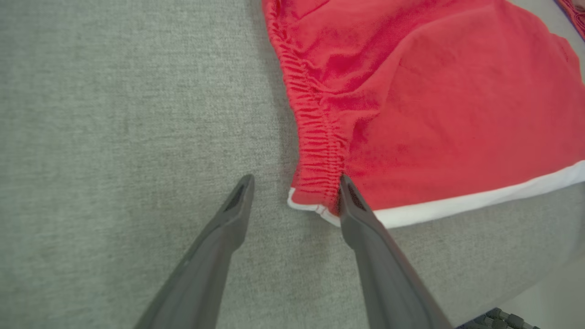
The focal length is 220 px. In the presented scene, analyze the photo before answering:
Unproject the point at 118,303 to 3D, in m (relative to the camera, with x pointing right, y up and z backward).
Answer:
(-0.066, -0.056, -0.081)

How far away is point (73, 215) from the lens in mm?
79

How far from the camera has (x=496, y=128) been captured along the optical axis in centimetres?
14.3

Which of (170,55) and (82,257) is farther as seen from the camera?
(170,55)

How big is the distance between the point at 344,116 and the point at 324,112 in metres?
0.010

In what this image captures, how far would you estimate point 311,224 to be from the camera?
104 millimetres

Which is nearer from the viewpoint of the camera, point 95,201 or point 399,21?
point 95,201

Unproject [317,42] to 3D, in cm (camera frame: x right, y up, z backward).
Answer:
(1.4, 6.1, -11.6)

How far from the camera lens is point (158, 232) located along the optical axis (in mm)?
86

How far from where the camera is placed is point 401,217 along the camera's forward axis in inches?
4.52

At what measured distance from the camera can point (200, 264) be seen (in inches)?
2.47

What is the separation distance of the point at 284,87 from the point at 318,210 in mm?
62

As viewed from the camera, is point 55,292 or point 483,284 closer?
point 55,292

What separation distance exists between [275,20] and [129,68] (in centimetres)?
7.2

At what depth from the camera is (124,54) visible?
9.6 centimetres

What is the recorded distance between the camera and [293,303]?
0.323 ft

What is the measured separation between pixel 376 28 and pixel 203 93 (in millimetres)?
104

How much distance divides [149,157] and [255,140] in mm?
43

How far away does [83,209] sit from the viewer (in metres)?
0.080

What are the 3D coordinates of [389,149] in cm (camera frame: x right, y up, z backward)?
(5.3, 0.5, -11.9)

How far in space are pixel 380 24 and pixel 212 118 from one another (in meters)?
0.110
